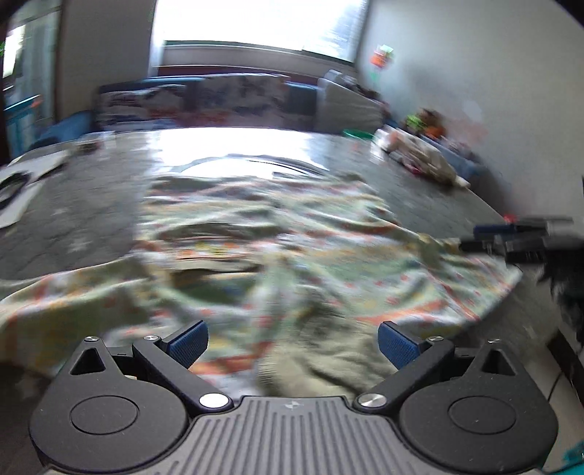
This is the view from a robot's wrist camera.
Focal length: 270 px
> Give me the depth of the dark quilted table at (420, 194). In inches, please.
19.3 inches
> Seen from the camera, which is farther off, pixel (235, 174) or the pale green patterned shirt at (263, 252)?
pixel (235, 174)
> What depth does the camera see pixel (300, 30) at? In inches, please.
81.5 inches
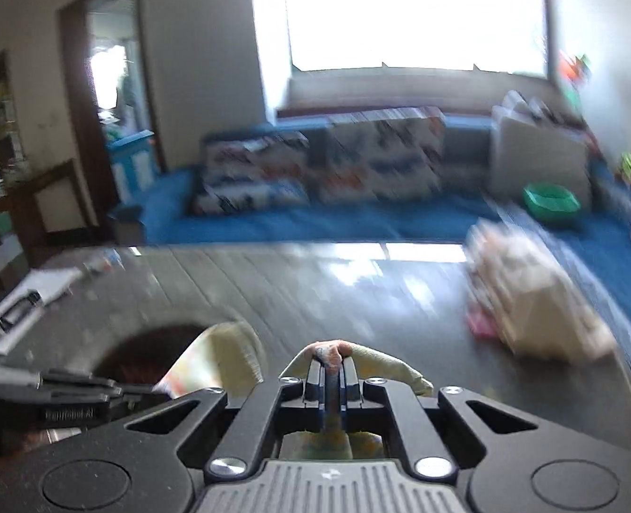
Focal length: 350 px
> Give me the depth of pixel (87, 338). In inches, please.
18.5 inches
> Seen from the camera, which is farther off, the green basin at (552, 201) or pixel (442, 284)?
the green basin at (552, 201)
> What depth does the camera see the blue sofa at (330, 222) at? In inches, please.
60.6 inches
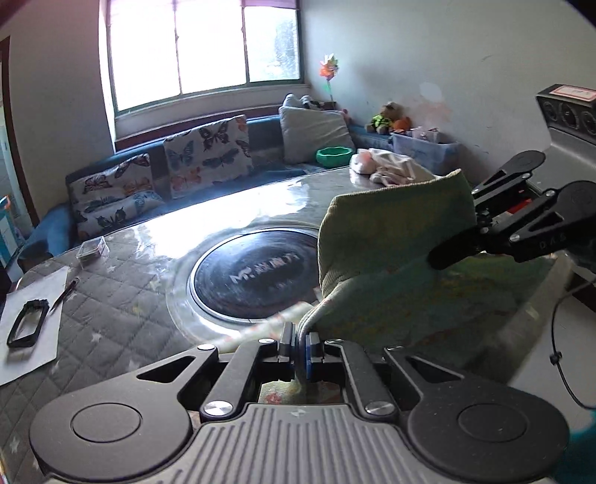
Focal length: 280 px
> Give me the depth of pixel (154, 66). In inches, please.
72.5 inches
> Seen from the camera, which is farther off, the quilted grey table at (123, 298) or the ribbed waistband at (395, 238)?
the quilted grey table
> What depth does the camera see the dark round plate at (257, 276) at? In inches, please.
15.9 inches
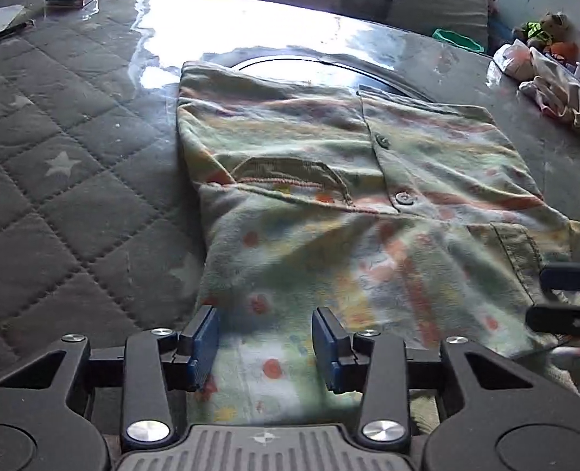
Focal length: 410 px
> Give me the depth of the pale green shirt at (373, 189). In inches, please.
10.8 inches
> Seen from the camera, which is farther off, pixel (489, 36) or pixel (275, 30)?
pixel (489, 36)
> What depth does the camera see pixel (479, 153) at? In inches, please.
14.0 inches
